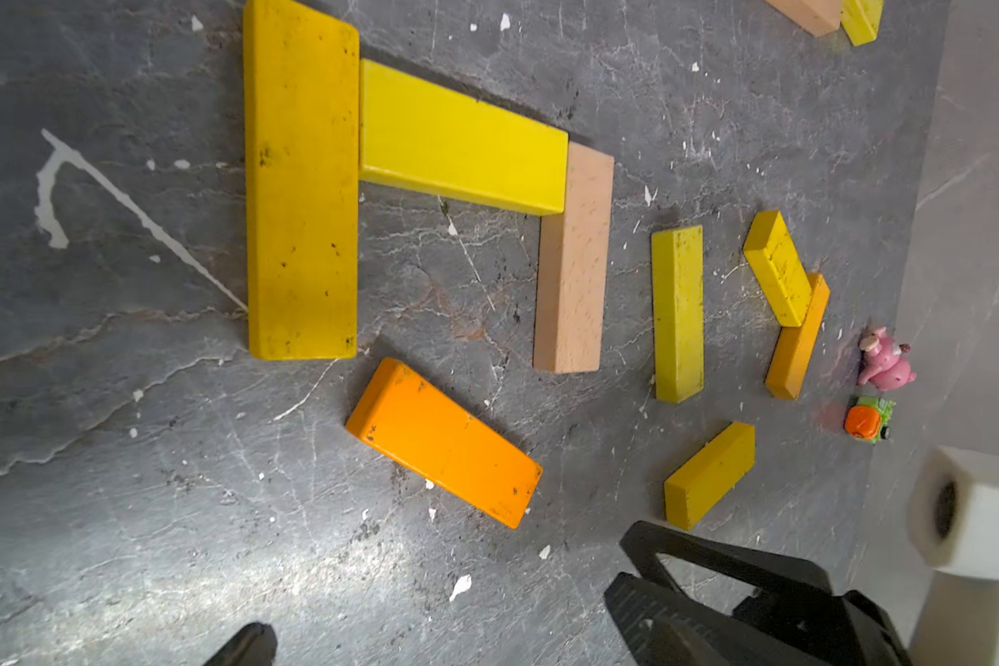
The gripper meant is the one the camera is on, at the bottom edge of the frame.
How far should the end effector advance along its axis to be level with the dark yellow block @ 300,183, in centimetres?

7.9 centimetres.

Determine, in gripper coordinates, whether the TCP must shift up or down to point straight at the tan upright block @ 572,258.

Up.

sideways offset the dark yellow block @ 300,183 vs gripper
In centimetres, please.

4.5 centimetres left.

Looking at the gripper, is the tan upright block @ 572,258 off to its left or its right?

Right.

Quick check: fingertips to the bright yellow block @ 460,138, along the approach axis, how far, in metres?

0.115 metres.

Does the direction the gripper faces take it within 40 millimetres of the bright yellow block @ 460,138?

No.

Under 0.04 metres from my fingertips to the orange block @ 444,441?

No.

